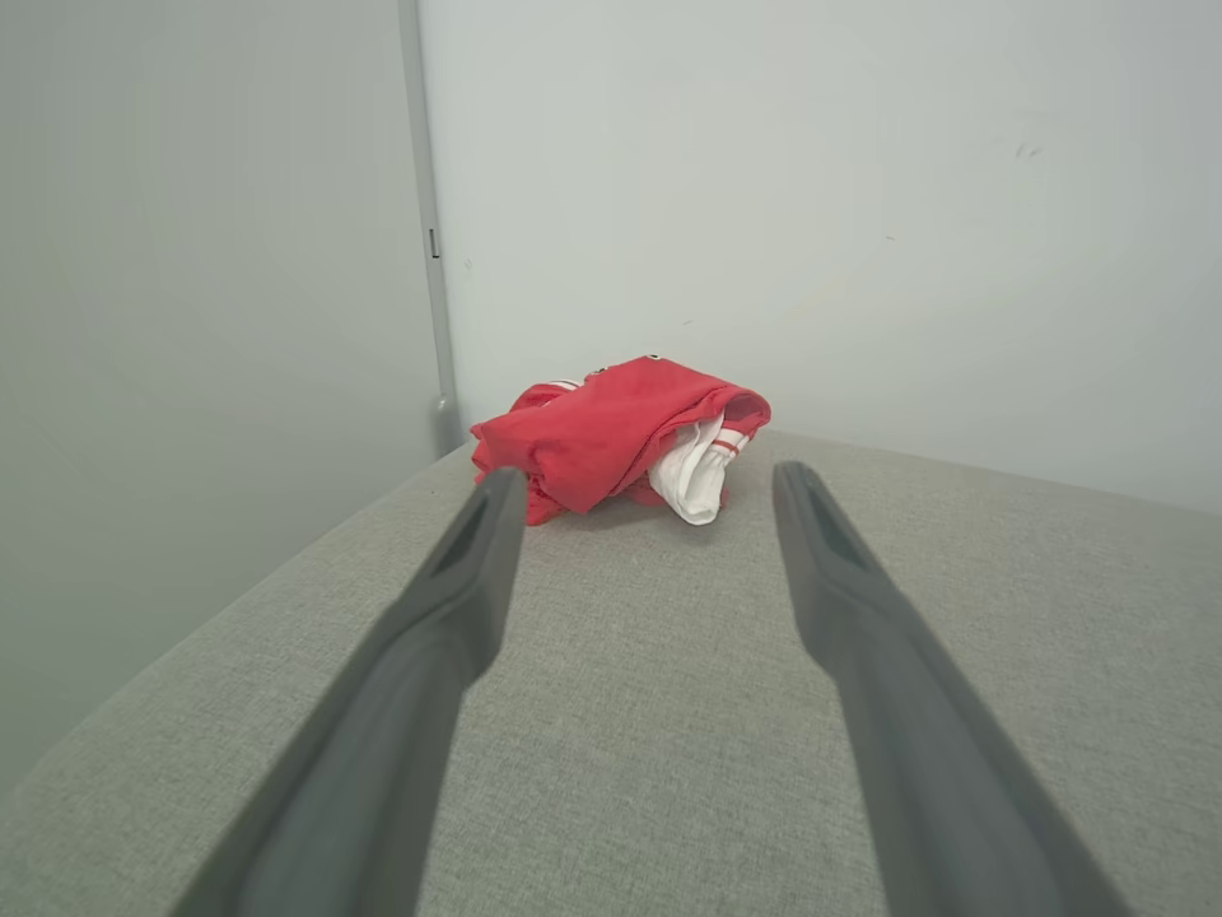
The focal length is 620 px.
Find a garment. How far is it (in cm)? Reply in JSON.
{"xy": [588, 434], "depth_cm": 35.5}
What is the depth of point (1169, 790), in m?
0.236
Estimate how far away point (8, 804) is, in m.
0.244
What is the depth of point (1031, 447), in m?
0.661
